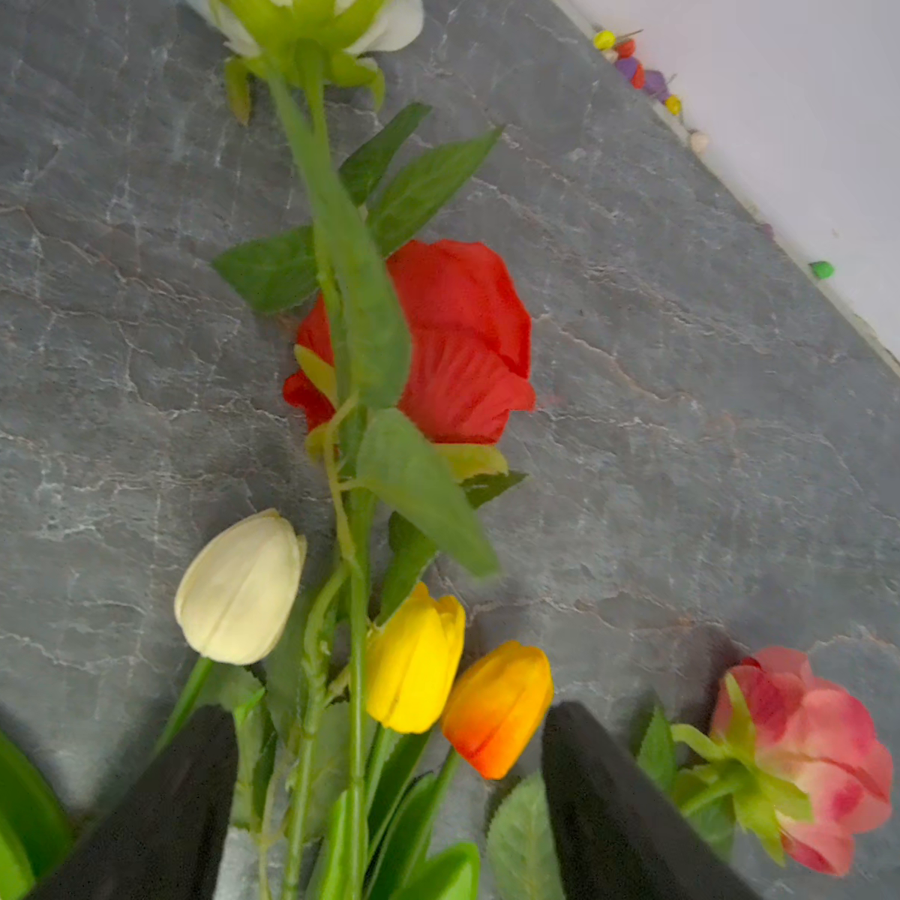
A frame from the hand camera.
Would a small pan to the left move the pinkish-red bloom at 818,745 closer to the edge of the picture?
[A] yes
[B] no
A
Does the cream tulip at 243,576 miss out on being the more distant of it and the pinkish-red bloom from the lens?
[A] no
[B] yes
B
Would it be false to say the cream tulip at 243,576 is to the left of the yellow tulip at 412,651 from the camera's view?
[A] yes
[B] no
B
A box must be placed so both the pinkish-red bloom and the cream tulip at 243,576 are to its left in the image. Which one should it sit just beside, the cream tulip at 243,576 or the pinkish-red bloom?
[A] the pinkish-red bloom
[B] the cream tulip
A
